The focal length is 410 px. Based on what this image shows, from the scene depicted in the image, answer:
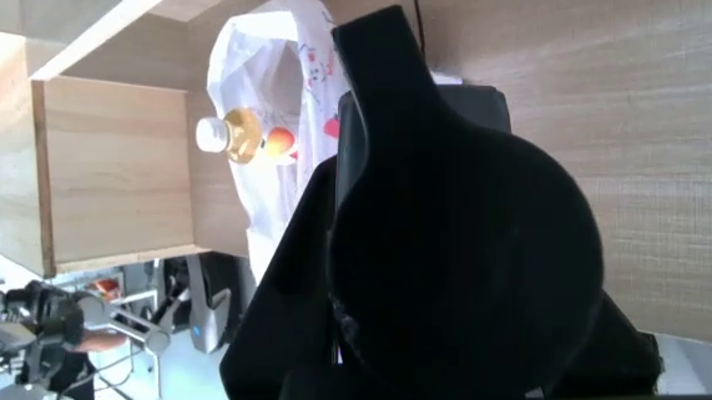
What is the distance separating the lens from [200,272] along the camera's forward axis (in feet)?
7.037

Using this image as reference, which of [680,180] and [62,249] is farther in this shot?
[62,249]

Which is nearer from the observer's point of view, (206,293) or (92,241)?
(92,241)

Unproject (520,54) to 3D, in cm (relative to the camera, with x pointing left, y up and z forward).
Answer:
(-16.2, 14.4, 39.1)

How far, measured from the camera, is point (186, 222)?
855 millimetres

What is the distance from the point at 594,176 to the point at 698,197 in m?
0.075

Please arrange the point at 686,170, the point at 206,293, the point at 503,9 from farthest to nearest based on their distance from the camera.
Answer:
1. the point at 206,293
2. the point at 503,9
3. the point at 686,170

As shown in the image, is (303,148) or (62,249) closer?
(303,148)

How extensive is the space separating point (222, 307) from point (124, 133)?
1603mm

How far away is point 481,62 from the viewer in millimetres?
421

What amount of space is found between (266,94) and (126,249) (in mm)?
449

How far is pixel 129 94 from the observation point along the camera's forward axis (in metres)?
0.760

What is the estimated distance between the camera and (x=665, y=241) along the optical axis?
1.020ft

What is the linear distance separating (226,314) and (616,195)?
7.086ft

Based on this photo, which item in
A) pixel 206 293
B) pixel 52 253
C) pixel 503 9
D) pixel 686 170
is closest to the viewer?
pixel 686 170

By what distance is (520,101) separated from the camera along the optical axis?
1.288ft

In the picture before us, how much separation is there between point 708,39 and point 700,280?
7.18 inches

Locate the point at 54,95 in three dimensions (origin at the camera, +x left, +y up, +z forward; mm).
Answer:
(499, 174, 683)

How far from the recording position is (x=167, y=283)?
7.612ft

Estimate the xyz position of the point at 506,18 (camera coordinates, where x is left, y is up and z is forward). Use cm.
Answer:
(-15.3, 18.4, 40.0)

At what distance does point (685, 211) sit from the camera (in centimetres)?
30.2

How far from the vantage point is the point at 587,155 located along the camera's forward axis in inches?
13.78

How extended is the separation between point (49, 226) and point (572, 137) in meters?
0.796
